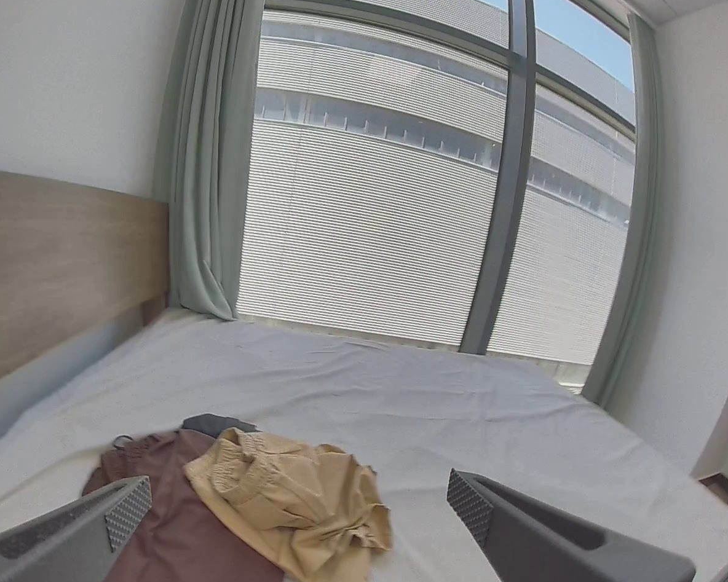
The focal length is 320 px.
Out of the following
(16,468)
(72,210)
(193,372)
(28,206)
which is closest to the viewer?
(16,468)

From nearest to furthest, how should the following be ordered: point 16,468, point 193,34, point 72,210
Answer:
1. point 16,468
2. point 72,210
3. point 193,34

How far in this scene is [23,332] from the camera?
401 mm

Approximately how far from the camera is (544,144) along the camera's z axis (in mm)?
1667

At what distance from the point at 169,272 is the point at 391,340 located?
1.16 m

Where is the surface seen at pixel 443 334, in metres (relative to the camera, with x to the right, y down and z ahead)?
(0.449, 0.236, 1.806)

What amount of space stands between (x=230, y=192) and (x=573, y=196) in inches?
73.91

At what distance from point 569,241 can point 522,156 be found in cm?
58.2

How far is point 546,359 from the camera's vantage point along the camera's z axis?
1874mm

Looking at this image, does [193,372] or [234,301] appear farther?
[234,301]

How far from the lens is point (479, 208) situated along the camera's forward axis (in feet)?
5.70

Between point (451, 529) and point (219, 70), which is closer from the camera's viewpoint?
point (451, 529)

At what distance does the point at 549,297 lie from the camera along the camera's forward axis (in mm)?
1801

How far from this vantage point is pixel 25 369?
428 millimetres

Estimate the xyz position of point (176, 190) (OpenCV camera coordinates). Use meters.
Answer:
(-0.742, -0.429, 1.129)

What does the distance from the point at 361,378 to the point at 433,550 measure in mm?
648

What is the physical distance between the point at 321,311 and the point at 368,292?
0.26 meters

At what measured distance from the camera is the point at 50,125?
45.3 centimetres

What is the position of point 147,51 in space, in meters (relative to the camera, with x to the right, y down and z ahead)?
(-0.730, -0.918, 0.843)

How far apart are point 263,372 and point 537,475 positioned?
79.4 centimetres

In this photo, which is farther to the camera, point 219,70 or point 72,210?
point 219,70

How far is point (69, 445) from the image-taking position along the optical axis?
35.9 centimetres

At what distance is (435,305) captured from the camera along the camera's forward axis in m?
1.76
